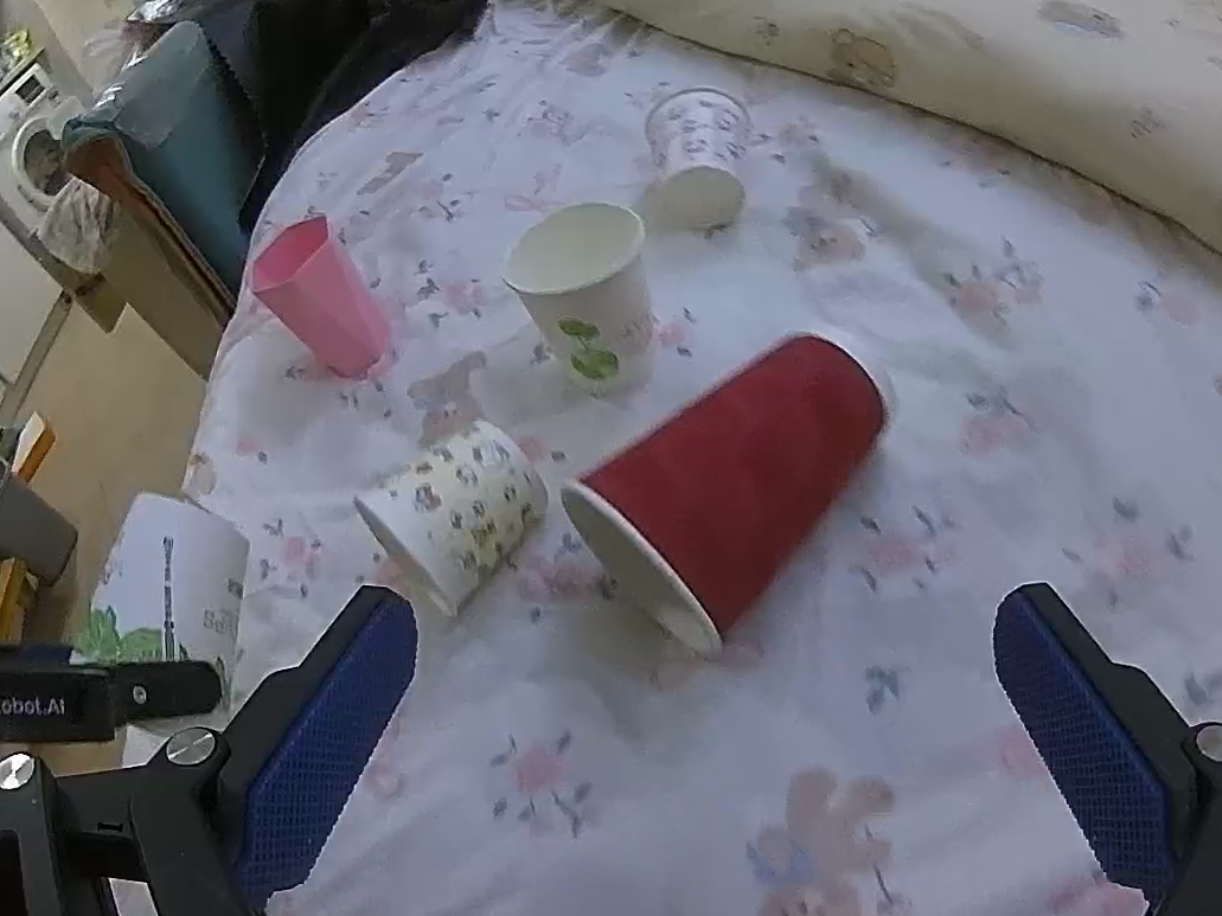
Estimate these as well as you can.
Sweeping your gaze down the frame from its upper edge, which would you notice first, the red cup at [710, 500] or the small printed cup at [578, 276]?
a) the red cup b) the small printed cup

b)

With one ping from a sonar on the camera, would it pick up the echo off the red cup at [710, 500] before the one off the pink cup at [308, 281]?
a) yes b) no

a)

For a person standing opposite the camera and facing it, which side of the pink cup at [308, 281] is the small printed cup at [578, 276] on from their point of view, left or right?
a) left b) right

a)

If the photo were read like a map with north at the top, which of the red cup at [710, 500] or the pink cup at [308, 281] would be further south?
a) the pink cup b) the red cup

b)

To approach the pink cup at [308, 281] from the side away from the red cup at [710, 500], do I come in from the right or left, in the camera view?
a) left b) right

a)

